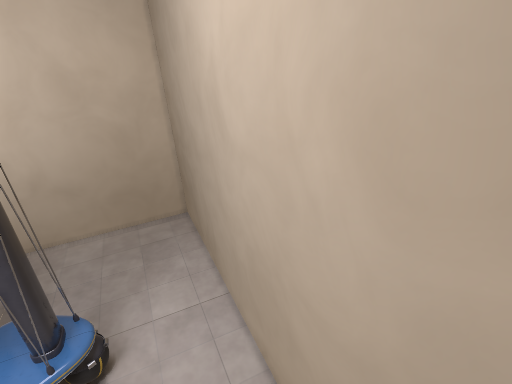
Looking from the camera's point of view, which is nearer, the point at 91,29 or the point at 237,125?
the point at 237,125

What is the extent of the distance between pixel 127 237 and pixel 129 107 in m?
1.15

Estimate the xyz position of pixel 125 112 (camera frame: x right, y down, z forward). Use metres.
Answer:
(-1.106, -0.674, 2.503)

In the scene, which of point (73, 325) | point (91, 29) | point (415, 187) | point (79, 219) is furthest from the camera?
point (79, 219)

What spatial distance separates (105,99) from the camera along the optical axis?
2409 mm

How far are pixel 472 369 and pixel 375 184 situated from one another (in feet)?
0.98

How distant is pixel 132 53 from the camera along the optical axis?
93.39 inches

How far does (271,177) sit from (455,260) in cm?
56.9

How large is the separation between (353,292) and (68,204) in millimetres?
2674

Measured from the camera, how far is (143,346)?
1646 millimetres

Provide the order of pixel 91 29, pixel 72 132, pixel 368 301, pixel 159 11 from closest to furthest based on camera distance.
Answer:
pixel 368 301, pixel 159 11, pixel 91 29, pixel 72 132

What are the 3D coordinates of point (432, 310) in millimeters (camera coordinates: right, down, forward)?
(276, 185, 461)

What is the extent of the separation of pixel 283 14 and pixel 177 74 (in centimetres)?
140.1

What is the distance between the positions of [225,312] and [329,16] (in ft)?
5.60

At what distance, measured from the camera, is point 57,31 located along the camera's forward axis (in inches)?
84.07

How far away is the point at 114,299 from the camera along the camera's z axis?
1.99 m

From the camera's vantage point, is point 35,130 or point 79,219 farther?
point 79,219

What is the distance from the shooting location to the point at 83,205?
2.63 metres

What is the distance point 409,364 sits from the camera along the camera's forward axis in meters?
0.54

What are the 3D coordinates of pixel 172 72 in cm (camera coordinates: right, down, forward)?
(-57.2, -81.8, 202.3)

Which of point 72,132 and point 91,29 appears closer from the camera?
point 91,29

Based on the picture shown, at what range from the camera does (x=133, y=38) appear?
2339mm

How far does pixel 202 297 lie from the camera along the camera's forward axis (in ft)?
6.41
